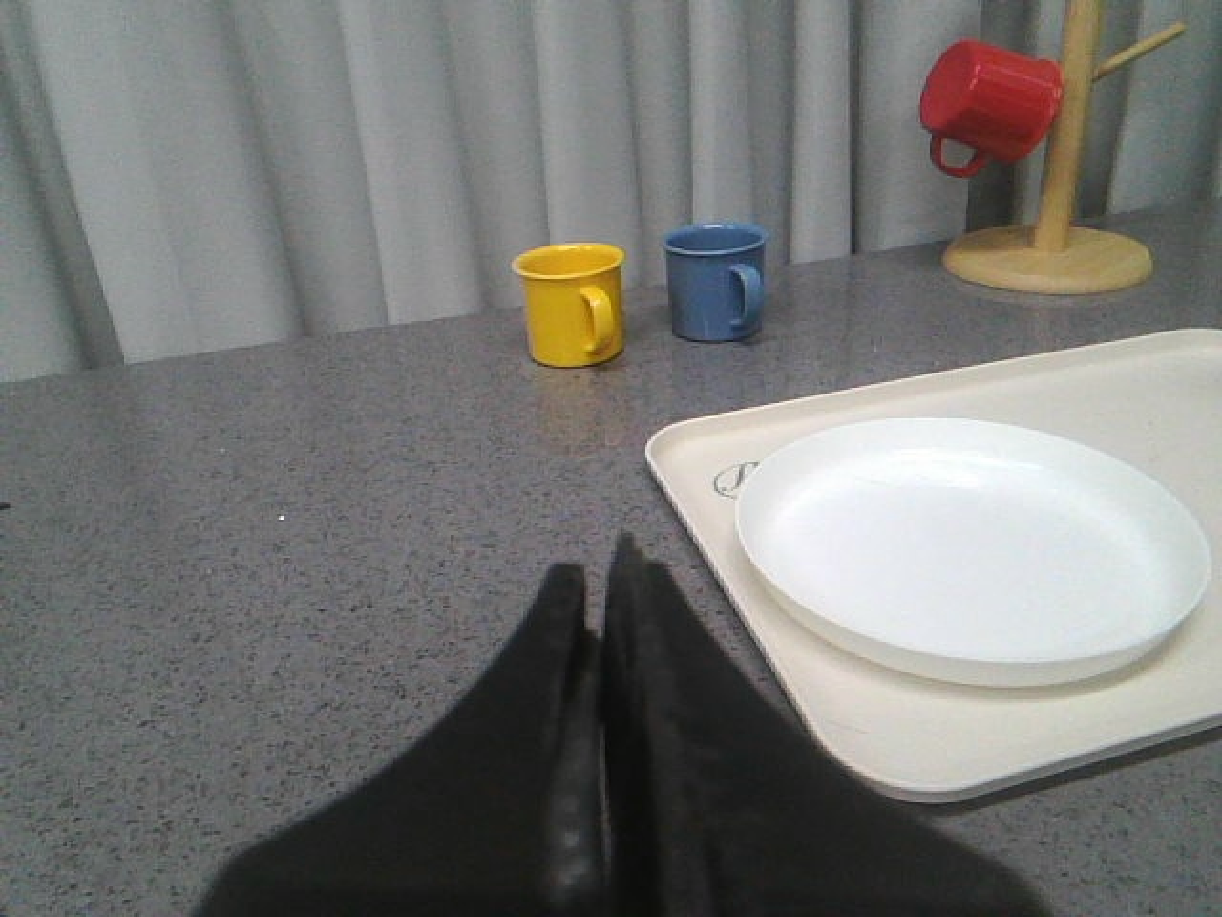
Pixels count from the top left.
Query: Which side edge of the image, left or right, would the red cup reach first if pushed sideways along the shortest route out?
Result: right
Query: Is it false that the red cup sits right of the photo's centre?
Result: no
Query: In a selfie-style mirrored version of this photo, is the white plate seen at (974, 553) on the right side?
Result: no
